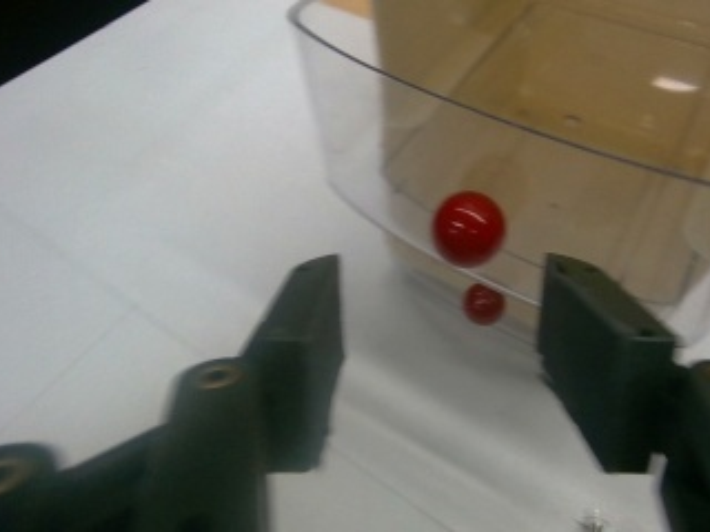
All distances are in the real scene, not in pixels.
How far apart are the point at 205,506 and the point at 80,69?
44.6cm

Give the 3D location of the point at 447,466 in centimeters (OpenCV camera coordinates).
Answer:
(4.0, 8.8, 20.8)

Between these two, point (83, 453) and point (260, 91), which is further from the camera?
point (260, 91)

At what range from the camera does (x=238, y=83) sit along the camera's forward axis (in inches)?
14.83

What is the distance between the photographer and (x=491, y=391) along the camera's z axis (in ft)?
0.73

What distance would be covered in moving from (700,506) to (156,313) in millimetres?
258

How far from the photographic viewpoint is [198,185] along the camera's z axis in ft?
1.05

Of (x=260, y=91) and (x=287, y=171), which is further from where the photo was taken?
(x=260, y=91)

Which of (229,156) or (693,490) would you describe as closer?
(693,490)

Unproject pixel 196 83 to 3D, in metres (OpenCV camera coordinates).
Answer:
(-0.121, -0.141, 0.381)

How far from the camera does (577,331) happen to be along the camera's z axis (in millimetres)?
80

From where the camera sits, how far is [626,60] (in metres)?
0.26

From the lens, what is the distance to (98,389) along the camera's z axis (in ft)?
0.81

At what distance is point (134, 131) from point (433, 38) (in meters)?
0.26

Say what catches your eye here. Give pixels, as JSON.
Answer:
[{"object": "clear plastic drawer", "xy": [620, 187]}, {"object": "red knob", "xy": [467, 229]}]

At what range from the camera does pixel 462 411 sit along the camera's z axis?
220mm

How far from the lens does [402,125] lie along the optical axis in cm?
18.3

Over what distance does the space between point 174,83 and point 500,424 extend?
34.0 cm
